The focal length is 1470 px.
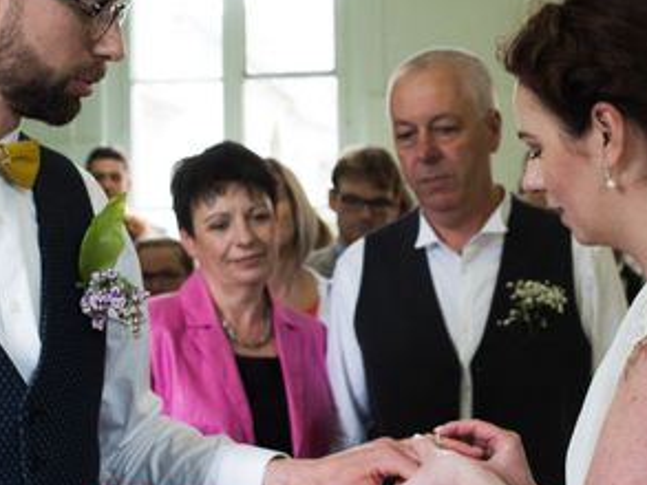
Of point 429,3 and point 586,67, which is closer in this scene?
point 586,67

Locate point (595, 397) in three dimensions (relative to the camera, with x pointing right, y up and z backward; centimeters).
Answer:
(31, -18, -167)

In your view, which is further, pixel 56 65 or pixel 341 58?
pixel 341 58

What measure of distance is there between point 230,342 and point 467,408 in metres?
0.52

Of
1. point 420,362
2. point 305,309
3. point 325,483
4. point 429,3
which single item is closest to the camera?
point 325,483

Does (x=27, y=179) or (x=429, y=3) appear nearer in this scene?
(x=27, y=179)

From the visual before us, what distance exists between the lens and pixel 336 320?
122 inches

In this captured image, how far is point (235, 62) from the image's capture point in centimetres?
847

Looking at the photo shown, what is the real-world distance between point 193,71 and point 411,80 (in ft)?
18.5

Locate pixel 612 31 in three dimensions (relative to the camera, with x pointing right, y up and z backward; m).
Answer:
(0.32, 0.24, -1.64)

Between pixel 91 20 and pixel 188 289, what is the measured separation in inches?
54.8

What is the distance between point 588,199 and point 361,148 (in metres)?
3.29

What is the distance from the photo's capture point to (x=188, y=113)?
856 cm

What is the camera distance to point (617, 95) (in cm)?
163

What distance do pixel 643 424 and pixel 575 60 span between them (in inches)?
16.8

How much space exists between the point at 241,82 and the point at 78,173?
21.6 feet

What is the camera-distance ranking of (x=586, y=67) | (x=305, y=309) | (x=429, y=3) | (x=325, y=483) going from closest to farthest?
(x=586, y=67), (x=325, y=483), (x=305, y=309), (x=429, y=3)

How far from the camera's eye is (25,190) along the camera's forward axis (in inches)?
71.3

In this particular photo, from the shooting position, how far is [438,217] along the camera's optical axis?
9.89 ft

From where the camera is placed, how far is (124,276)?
1838mm

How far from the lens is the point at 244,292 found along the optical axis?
122 inches

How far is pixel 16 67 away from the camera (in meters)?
1.74

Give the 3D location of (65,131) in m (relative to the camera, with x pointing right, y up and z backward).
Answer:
(-1.51, 0.65, -8.65)
